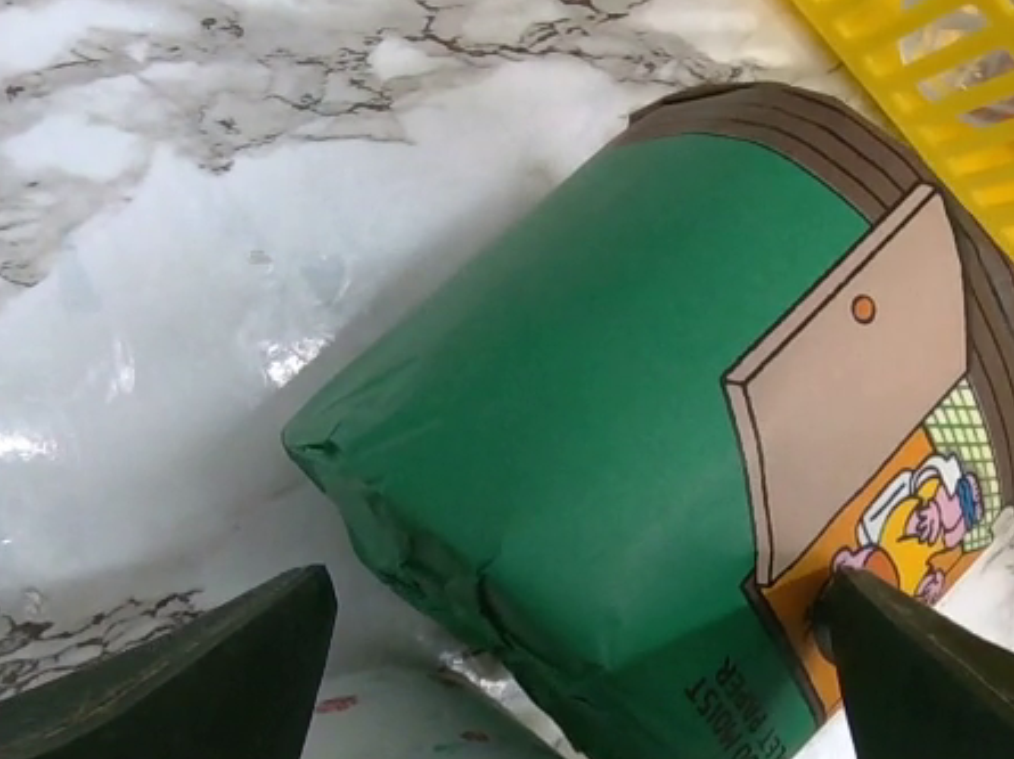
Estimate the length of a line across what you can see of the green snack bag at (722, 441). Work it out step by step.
Physical size ~ 8.3 cm
Edges: (511, 230), (848, 567)
Size in the image = sqrt((848 - 511)**2 + (567 - 230)**2) = 477 px
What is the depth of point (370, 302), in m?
0.214
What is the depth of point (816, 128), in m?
0.152
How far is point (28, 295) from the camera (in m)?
0.181
